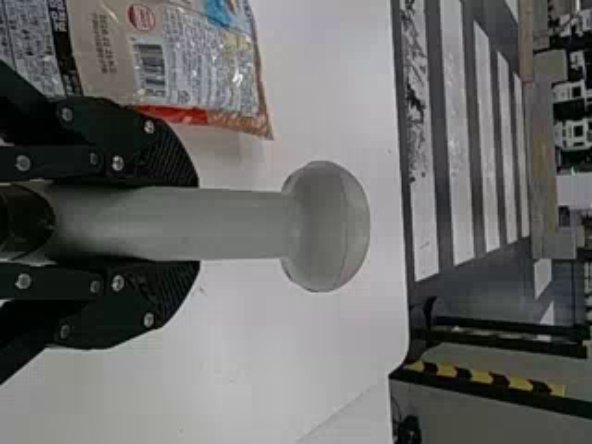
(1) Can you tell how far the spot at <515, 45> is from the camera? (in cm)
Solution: Close to 528.7 cm.
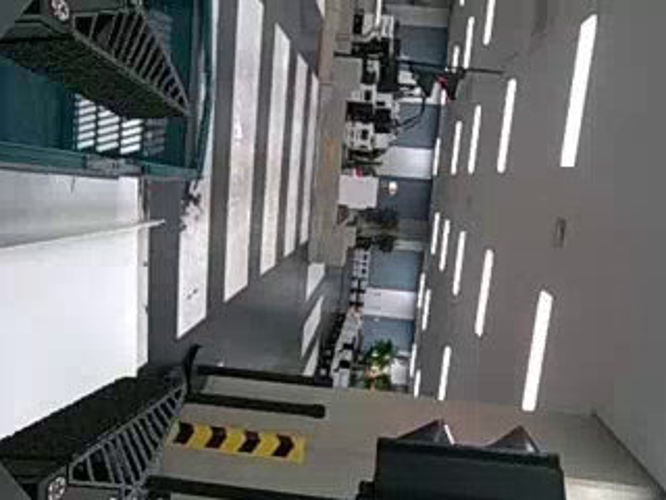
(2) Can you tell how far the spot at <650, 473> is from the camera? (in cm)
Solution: Close to 235.6 cm.
